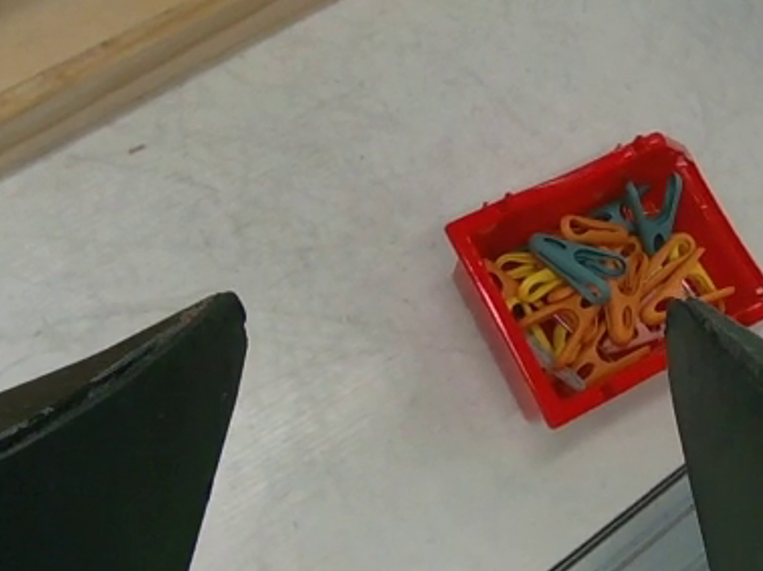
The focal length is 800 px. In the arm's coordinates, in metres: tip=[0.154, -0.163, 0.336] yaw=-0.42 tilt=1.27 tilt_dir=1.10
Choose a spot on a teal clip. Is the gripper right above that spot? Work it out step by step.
Teal clip: pixel (584, 267)
Spot straight below the gripper: (386, 463)
Offset right in the picture ≈ 0.104 m
Offset up in the picture ≈ 0.108 m
Picture right, in the arm's axes = (cos(yaw), sin(yaw)) = (cos(-0.42), sin(-0.42)) = (0.913, -0.408)
Picture up, in the arm's axes = (-sin(yaw), cos(yaw)) = (0.408, 0.913)
Move = offset right × picture right + offset up × picture up = 0.104 × (0.913, -0.408) + 0.108 × (0.408, 0.913) = (0.139, 0.056) m
New position = tip + move = (0.154, -0.163) + (0.139, 0.056) = (0.293, -0.107) m
Distance to move = √(0.139² + 0.056²) = 0.150 m
Lined up (within 0.02 m)? 0.150 ≥ 0.02, so no
